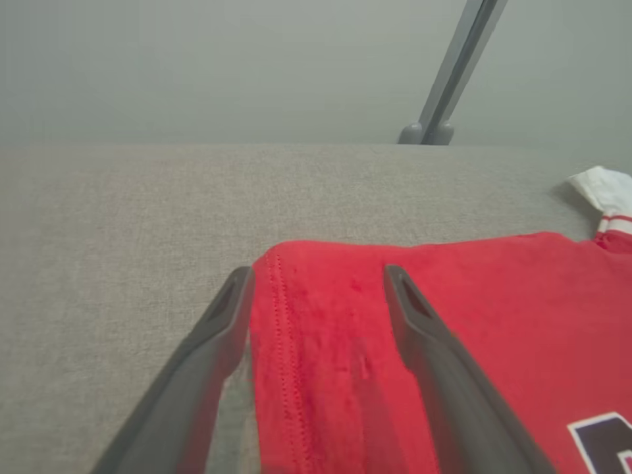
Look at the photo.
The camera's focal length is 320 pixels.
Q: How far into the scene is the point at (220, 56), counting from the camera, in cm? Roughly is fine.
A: 46 cm.
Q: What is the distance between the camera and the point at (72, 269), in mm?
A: 171 mm.
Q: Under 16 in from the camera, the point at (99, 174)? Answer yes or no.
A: Yes.
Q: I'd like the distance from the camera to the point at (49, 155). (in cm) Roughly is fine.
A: 24 cm.
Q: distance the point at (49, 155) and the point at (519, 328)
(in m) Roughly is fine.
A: 0.34 m.
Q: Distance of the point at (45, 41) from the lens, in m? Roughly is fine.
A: 0.39 m.
